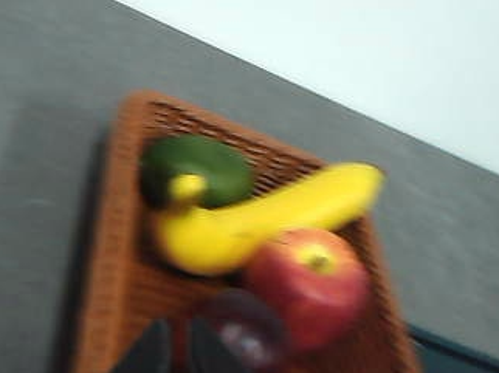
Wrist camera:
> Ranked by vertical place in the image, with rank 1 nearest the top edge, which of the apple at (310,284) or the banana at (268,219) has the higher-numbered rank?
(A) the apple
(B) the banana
(A) the apple
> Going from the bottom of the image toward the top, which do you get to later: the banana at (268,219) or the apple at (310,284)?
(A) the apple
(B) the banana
(B) the banana
